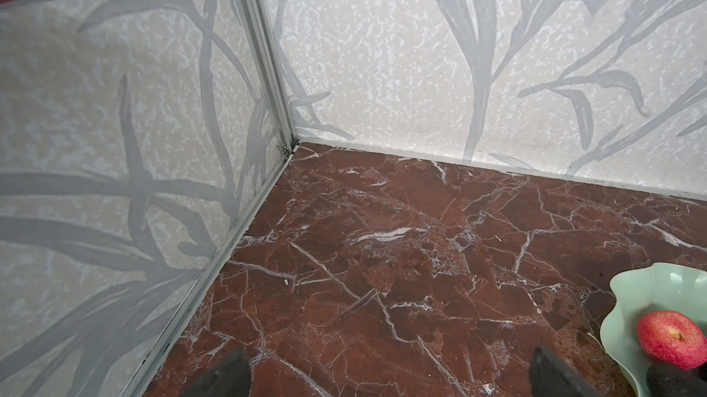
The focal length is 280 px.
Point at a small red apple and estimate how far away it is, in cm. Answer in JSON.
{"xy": [674, 341], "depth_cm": 30.5}
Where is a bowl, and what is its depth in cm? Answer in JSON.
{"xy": [688, 290], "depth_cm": 35.0}
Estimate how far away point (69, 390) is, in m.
0.297
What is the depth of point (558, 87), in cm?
47.4
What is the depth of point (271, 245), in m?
0.433
